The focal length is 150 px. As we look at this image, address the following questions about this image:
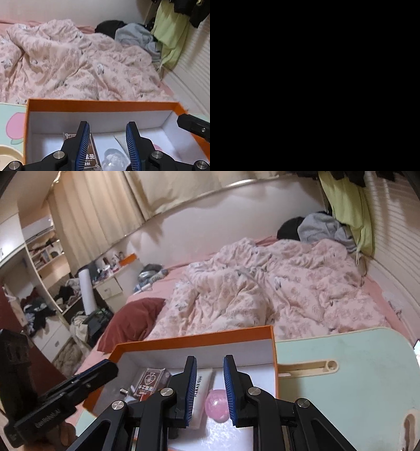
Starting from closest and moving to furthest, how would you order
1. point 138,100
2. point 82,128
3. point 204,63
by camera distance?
point 82,128
point 138,100
point 204,63

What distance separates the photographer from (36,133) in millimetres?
183

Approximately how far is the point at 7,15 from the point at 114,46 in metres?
1.023

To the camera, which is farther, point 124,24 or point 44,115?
point 124,24

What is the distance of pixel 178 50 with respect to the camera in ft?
3.169

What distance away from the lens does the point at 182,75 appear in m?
0.956

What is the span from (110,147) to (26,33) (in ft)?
2.546

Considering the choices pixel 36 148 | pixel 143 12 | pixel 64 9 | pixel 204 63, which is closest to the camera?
pixel 36 148

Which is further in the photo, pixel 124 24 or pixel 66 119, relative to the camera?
pixel 124 24

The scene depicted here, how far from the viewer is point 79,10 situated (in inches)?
47.87

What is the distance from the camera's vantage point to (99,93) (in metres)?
0.684

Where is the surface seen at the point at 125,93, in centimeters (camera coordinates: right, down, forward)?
(9.6, 3.5, 68.7)

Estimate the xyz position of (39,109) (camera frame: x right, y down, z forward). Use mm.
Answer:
(-76, 27, 162)

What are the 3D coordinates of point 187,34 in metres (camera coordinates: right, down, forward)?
(0.593, -0.372, 0.913)

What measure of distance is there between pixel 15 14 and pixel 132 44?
3.561ft

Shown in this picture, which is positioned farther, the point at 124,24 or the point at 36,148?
the point at 124,24

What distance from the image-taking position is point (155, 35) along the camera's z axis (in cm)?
109.2

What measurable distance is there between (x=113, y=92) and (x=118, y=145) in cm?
49.5

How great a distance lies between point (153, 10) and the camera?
4.301ft

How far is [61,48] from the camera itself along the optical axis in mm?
532

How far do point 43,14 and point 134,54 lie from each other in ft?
2.849

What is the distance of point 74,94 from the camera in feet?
1.324

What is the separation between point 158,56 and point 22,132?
112.4 cm
